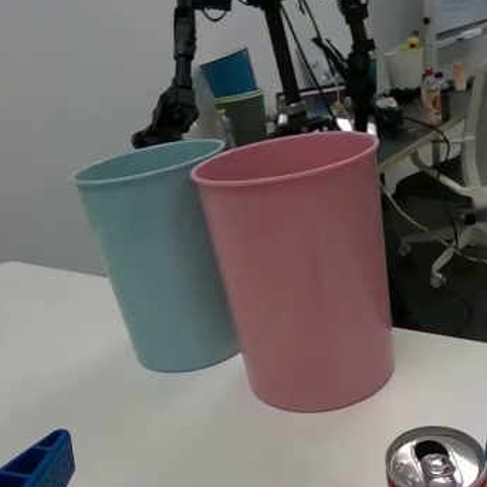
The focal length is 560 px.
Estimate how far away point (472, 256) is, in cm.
277.6
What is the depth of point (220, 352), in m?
0.615
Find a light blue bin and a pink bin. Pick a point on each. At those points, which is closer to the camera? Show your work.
Light blue bin: pixel (151, 229), depth ≈ 54.0 cm
Pink bin: pixel (300, 247), depth ≈ 44.0 cm
Compare the depths: 44.0 < 54.0
Closer: pink bin
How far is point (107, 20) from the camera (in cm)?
184.6
